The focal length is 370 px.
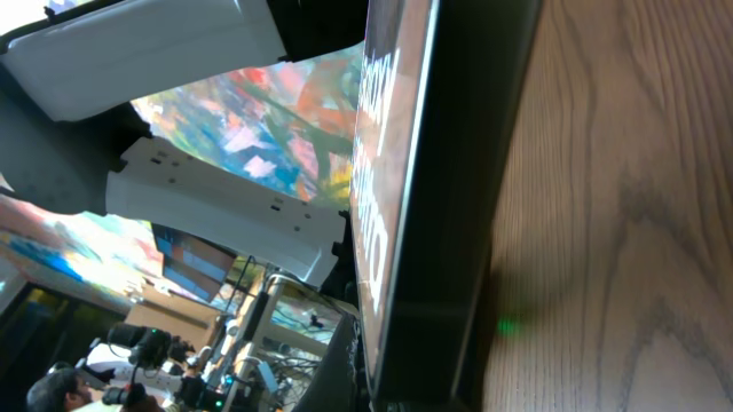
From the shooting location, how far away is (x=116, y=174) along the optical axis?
0.921 ft

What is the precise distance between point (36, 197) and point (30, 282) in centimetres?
490.9

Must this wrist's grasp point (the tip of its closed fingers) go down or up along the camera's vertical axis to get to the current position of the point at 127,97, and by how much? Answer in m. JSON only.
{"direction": "up", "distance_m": 0.105}

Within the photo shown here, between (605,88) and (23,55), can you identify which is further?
(605,88)

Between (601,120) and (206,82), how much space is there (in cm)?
100.1

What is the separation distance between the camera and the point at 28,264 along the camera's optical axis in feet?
11.47

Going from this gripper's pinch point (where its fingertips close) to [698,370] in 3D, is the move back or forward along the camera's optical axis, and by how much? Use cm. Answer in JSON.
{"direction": "forward", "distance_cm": 11.4}

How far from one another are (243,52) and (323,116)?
84.1 cm

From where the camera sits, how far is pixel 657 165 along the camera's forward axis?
0.932ft

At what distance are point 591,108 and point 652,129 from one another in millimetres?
83

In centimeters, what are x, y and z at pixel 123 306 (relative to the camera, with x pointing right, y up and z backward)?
(-243.5, -103.5, -373.9)

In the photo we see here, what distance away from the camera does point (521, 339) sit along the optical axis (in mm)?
327

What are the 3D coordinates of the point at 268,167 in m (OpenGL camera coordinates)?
(-0.329, 0.128, -1.296)

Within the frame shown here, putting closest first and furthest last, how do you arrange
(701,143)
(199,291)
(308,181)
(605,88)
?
(701,143) < (605,88) < (308,181) < (199,291)

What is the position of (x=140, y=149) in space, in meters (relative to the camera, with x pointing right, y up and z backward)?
(-0.181, 0.045, -0.300)

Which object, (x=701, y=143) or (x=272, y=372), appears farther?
(x=272, y=372)

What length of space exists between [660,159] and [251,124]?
1.05 metres

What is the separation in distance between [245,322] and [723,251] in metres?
1.42

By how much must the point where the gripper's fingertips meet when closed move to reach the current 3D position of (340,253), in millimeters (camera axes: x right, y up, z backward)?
(-20, -9, -237)

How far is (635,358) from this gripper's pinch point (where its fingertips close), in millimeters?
237

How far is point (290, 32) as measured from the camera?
0.21 metres

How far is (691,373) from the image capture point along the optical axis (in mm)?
210

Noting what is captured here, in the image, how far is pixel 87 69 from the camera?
0.23 meters

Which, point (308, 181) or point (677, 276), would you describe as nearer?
point (677, 276)

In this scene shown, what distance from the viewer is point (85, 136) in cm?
26.9

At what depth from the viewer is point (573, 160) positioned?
36.9cm

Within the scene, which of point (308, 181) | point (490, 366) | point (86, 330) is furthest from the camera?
point (86, 330)
